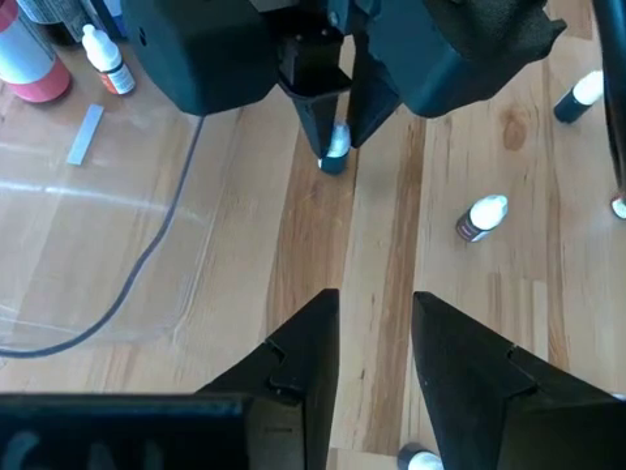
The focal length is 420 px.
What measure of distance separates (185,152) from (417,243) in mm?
163

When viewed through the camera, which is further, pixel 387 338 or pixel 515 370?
pixel 387 338

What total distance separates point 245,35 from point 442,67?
70 mm

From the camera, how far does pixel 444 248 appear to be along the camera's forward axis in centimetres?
26.9

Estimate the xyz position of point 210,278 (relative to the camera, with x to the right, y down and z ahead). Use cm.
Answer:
(-6.1, 2.6, 25.8)

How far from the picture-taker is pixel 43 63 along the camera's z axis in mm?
268

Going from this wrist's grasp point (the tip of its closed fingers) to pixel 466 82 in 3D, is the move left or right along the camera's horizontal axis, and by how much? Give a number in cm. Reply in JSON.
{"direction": "right", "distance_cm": 3.2}

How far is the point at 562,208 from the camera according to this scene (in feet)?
0.921

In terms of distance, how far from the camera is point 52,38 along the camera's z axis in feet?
0.995

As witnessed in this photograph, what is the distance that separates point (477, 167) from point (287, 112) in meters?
0.139

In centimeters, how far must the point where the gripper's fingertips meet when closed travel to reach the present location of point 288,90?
11.7

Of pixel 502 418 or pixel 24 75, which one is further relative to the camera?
pixel 24 75

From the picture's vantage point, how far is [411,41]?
14.0 cm

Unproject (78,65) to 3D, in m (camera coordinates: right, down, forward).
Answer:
(-0.161, -0.116, 0.302)

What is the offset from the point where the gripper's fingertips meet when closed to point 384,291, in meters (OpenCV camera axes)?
(0.026, 0.015, 0.151)

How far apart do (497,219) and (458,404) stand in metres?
0.190

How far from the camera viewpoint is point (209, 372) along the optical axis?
0.241 meters

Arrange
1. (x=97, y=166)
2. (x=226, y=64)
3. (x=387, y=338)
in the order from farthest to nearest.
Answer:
(x=97, y=166), (x=387, y=338), (x=226, y=64)

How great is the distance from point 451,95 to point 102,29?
0.254 m

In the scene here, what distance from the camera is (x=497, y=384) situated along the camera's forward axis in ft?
0.200

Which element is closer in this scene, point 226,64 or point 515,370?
point 515,370

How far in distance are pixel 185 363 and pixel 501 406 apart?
0.699ft

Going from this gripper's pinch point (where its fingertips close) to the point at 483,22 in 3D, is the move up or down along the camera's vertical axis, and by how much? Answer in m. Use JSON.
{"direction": "up", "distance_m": 0.088}

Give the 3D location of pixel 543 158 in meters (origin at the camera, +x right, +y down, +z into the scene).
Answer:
(0.167, -0.055, 0.293)

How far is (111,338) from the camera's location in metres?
0.245

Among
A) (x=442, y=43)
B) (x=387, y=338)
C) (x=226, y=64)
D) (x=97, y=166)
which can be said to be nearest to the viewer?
(x=442, y=43)

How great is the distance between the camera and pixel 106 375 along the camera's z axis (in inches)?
9.41
